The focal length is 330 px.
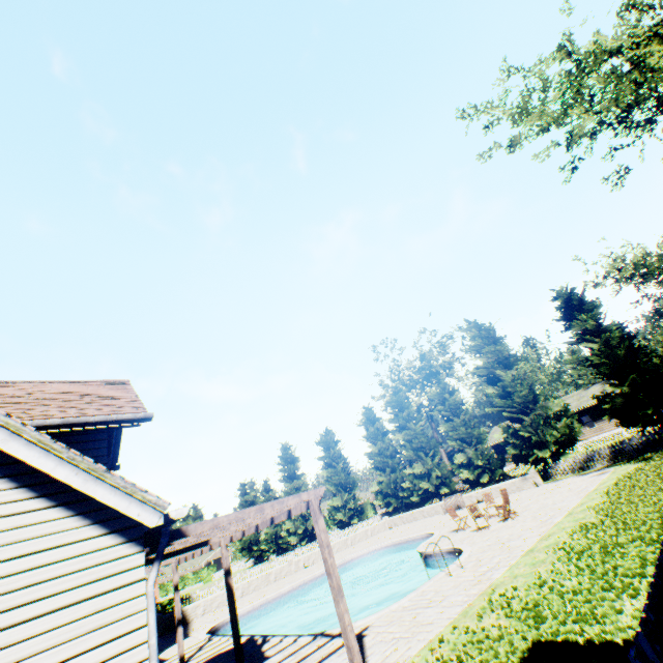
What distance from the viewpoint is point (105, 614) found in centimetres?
409

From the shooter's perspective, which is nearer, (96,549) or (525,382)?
(96,549)

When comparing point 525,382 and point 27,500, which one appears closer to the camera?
point 27,500

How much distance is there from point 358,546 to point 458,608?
21.4 metres

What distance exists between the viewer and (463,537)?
14961 millimetres

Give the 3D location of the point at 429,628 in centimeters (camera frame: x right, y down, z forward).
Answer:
(207, 628, 702)

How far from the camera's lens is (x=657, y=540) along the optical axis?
7305 mm

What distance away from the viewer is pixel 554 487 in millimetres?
19406

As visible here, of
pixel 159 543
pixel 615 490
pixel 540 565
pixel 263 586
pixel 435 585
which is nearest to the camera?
pixel 159 543

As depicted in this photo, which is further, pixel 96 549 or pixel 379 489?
pixel 379 489

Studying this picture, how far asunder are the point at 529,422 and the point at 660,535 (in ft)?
63.7

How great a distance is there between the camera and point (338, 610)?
591 cm

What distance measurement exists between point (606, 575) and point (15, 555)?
31.7 ft

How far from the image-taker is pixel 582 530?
32.5 feet

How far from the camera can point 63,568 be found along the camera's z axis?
4.10 metres

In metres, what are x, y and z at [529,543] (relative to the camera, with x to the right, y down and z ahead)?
(6.20, 6.62, 10.36)

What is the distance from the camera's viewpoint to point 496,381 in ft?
92.8

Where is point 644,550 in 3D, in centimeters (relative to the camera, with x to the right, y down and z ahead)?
(669, 468, 707)

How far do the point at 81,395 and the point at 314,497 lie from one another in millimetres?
5292

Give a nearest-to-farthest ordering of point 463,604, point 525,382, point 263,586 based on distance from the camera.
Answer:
point 463,604
point 263,586
point 525,382

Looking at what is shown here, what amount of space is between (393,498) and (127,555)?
32629 millimetres

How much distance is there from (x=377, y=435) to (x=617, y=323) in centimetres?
2337

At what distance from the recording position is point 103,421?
6.04 m
